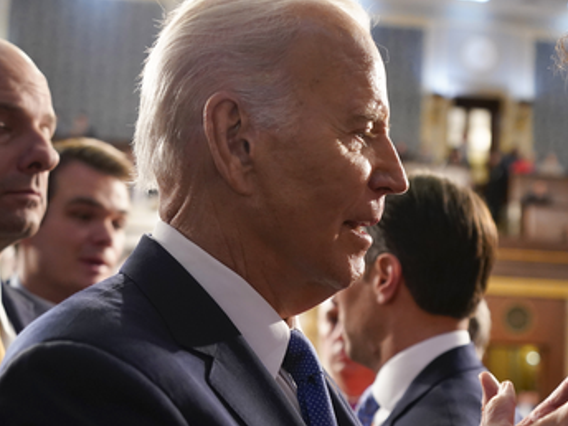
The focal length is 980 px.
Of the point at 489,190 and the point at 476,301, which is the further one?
the point at 489,190

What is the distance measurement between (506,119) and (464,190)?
1430 cm

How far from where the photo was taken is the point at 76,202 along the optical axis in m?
4.23

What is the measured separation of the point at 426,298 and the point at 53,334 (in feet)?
4.87

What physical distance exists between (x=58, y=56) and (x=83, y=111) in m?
0.90

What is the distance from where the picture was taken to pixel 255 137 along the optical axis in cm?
168

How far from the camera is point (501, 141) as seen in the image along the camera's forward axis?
1659 centimetres

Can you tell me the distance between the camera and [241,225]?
1676mm

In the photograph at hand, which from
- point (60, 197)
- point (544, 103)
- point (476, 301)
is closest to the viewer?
point (476, 301)

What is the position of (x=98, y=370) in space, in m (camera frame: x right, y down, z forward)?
(-0.24, 0.21, 1.33)

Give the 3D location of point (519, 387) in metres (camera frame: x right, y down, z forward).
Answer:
(3.16, 2.35, 12.91)

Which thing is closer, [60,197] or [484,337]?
[484,337]

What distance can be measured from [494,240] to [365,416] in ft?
2.33

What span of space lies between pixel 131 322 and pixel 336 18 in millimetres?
666

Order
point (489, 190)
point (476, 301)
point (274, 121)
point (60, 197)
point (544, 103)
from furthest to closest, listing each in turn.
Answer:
point (544, 103), point (489, 190), point (60, 197), point (476, 301), point (274, 121)

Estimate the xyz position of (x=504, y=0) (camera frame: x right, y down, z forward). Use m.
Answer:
(3.48, -3.36, 15.43)

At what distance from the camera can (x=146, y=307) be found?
1.51m

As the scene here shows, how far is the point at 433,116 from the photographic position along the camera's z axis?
654 inches

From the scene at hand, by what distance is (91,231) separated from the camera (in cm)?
420

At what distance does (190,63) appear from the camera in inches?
68.4

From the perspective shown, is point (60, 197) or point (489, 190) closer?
point (60, 197)

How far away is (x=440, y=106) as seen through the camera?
1659 centimetres

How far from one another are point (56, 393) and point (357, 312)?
63.3 inches
